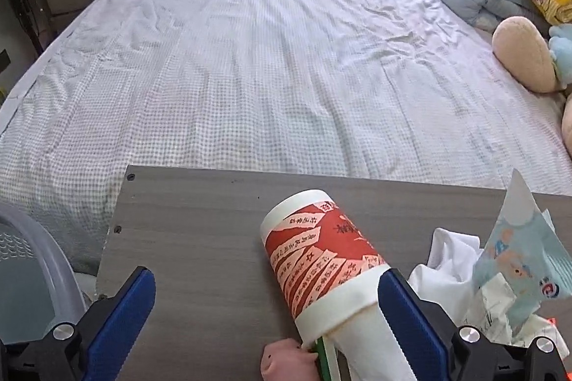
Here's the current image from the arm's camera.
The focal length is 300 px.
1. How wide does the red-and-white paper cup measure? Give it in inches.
around 2.2 inches
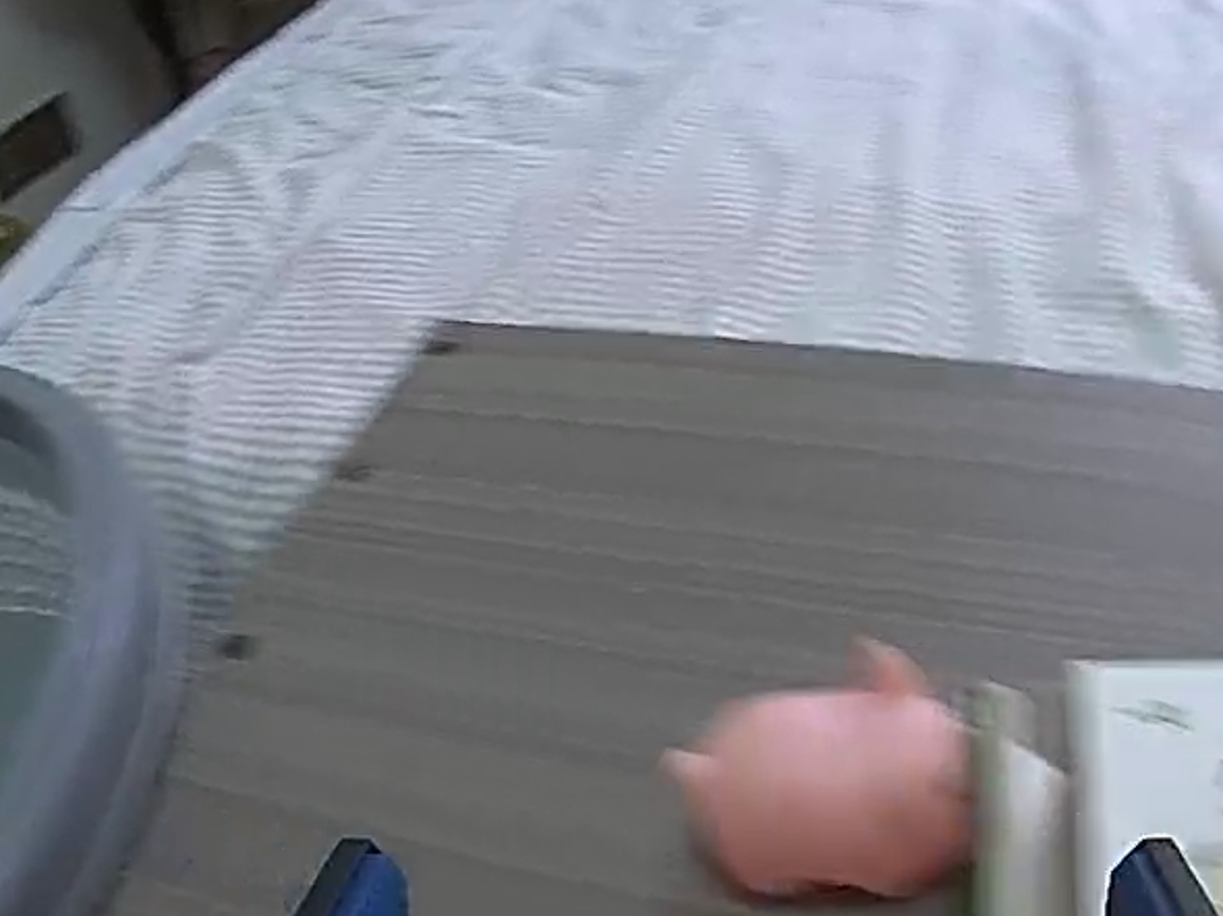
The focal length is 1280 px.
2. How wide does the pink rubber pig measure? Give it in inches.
around 1.8 inches
